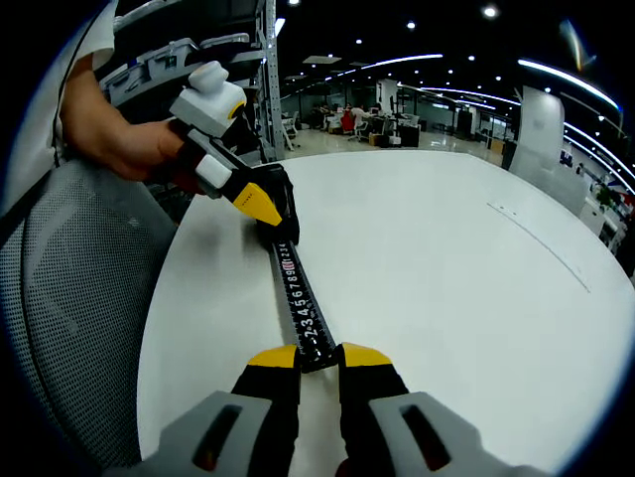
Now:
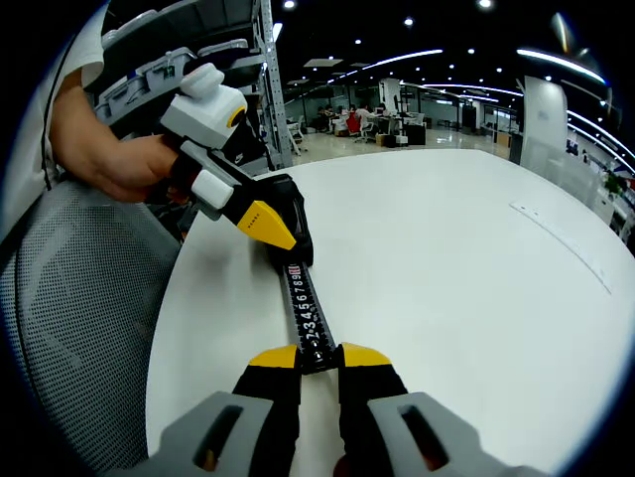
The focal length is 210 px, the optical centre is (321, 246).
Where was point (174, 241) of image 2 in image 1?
[170, 223]
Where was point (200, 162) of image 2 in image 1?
[205, 148]
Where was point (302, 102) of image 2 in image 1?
[298, 98]
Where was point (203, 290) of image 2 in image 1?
[199, 266]
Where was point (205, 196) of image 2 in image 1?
[207, 176]
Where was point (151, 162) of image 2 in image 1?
[160, 144]
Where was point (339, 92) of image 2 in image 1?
[336, 90]
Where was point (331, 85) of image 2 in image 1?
[328, 83]
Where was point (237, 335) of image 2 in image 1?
[230, 303]
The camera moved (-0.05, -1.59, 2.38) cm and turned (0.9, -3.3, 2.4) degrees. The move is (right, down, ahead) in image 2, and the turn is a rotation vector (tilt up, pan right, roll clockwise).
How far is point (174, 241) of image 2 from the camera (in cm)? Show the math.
Same point in image 1: (170, 223)
Lens distortion: too large to triangulate
Depth by eye ≈ 28.5 cm
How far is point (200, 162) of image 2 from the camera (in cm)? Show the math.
Same point in image 1: (205, 148)
Lens distortion: too large to triangulate
Depth by eye ≈ 14.2 cm
